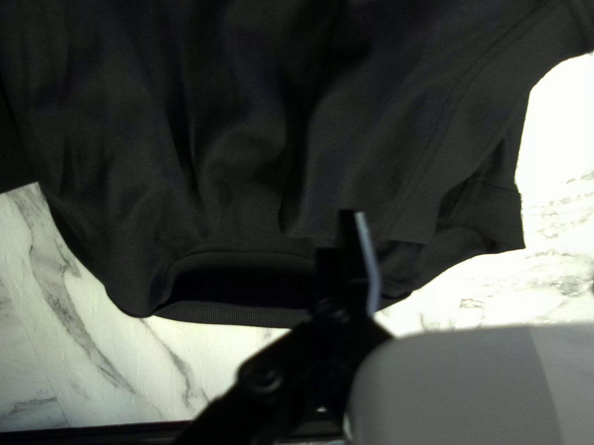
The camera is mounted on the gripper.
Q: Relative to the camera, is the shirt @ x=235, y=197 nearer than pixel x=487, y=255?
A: yes
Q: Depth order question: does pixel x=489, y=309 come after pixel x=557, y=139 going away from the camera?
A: yes
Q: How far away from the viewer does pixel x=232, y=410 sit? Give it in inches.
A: 3.5
